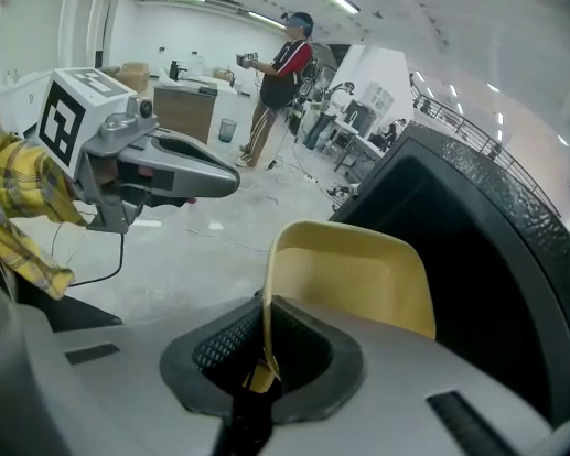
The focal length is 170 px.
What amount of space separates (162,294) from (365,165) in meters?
3.377

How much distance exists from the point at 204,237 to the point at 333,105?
3.437 meters

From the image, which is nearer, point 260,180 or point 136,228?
point 136,228

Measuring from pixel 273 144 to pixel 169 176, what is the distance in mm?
2931

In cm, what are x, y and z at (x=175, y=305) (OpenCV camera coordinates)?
(-60.4, 44.9, 78.4)

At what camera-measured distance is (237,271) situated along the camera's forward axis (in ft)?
3.595

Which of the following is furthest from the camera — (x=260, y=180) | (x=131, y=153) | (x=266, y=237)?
(x=260, y=180)

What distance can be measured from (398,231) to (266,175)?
1933mm

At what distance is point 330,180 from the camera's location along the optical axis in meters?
2.694

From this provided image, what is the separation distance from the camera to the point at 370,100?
380.9 cm

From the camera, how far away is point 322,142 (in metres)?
3.547

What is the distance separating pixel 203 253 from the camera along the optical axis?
1052mm

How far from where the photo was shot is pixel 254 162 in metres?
1.920

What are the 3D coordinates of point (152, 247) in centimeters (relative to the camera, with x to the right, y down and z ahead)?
(-84.8, 13.5, 88.7)

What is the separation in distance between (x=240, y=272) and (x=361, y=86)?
5215 millimetres

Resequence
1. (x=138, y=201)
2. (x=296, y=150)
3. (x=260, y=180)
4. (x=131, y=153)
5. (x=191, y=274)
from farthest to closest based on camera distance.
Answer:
(x=296, y=150) > (x=260, y=180) > (x=191, y=274) > (x=138, y=201) > (x=131, y=153)

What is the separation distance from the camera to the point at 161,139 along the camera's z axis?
13.8cm

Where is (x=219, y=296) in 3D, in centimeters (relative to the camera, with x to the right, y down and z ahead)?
(-39.3, 42.9, 94.3)

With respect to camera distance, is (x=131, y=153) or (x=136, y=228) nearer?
(x=131, y=153)

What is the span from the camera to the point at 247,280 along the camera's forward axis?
109.3 cm

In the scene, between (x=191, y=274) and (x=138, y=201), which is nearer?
(x=138, y=201)

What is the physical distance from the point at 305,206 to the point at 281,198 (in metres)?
0.306

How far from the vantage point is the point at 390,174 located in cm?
15.4
